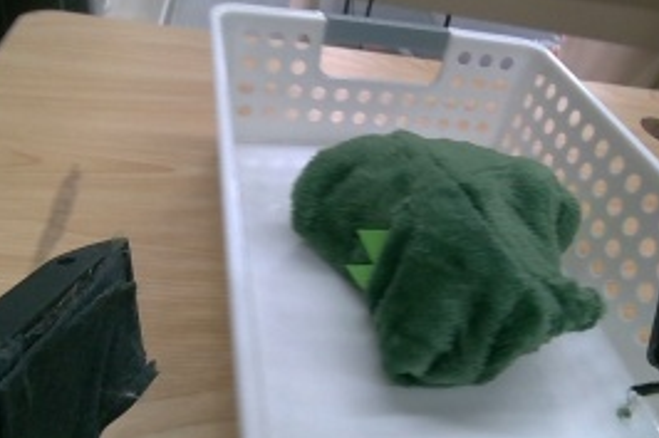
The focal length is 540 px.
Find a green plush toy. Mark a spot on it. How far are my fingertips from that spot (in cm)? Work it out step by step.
Where the fingertips would meet: at (388, 283), depth: about 11.2 cm
Green plush toy: at (439, 219), depth: about 22.0 cm
Forward = object depth - fingertip depth = 22.0 - 11.2 = 10.8 cm
Right of the fingertips: about 3.1 cm
Down from the fingertips: about -2.0 cm
Straight-line distance = sqrt(forward^2 + right^2 + down^2) = sqrt(10.8^2 + 3.1^2 + (-2.0)^2) = 11.4 cm
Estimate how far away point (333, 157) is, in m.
0.265
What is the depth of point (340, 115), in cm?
34.3
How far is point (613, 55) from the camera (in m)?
1.876
